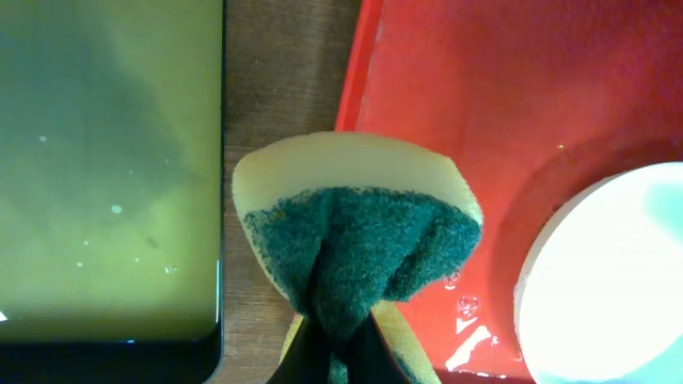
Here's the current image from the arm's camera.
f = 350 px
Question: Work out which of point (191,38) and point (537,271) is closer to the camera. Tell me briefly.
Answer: It's point (191,38).

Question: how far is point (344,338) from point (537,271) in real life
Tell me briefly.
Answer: 20.8 centimeters or so.

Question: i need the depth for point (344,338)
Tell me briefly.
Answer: Close to 7.1 centimeters.

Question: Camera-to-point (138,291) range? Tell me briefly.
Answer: Roughly 20.2 centimeters.

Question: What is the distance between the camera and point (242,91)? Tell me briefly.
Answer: The camera is 19.3 centimeters from point (242,91).

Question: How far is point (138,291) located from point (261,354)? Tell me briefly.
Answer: About 8.6 centimeters.

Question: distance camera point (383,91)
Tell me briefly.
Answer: Depth: 20.3 centimeters.

